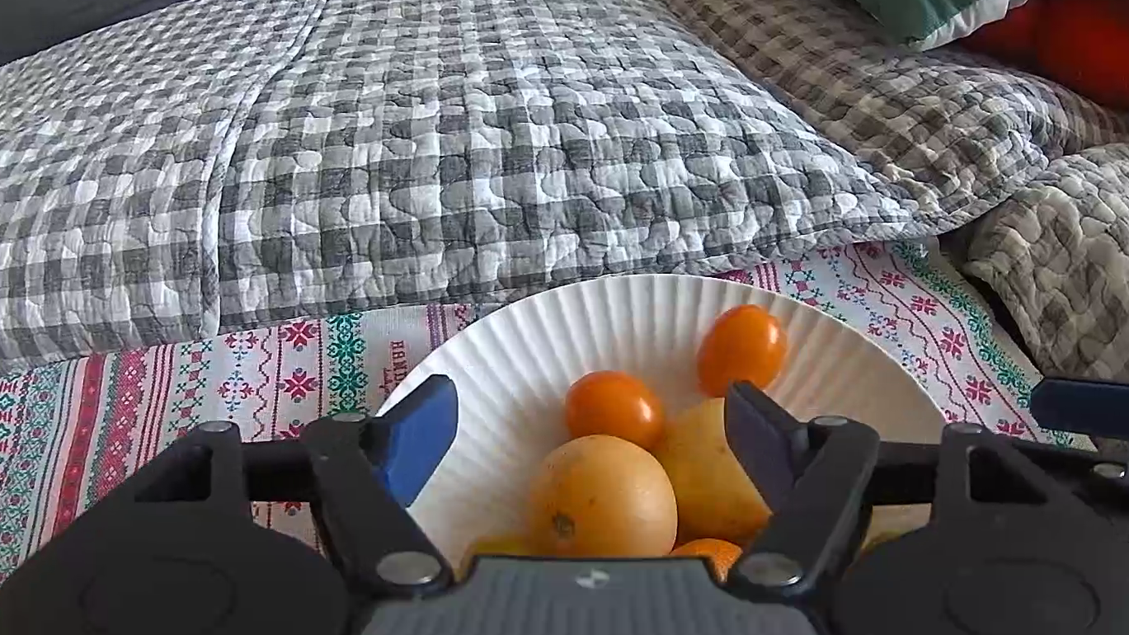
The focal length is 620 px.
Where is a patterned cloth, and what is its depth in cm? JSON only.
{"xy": [914, 303], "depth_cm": 28.9}
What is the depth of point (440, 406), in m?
0.128
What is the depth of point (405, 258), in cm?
28.0
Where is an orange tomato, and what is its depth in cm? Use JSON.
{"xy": [744, 345], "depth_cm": 21.6}
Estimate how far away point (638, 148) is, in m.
0.312
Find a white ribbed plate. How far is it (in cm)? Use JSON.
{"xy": [515, 363], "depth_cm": 22.9}
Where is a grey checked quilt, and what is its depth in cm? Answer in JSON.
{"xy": [460, 124], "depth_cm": 31.4}
